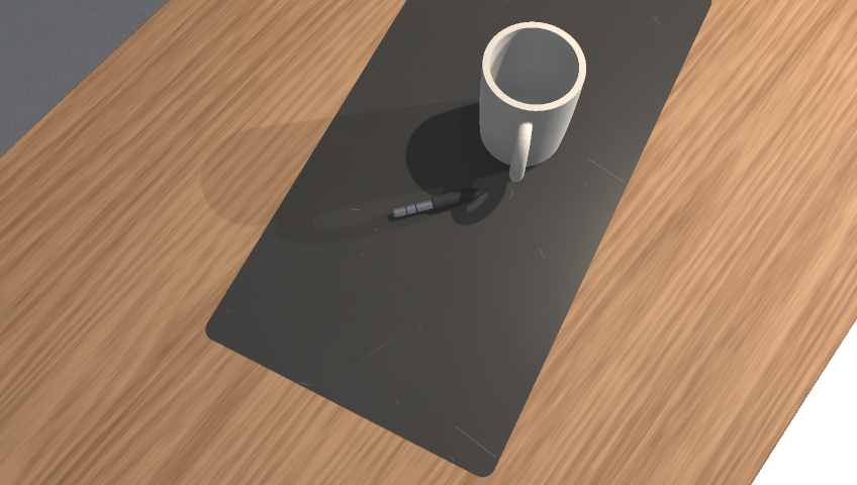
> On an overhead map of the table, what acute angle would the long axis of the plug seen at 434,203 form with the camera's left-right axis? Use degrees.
15
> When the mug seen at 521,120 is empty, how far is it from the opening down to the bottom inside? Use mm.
88
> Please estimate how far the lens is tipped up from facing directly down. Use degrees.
21
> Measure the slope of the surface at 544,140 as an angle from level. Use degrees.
88
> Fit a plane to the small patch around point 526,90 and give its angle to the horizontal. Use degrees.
86
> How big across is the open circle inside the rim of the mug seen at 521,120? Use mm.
61
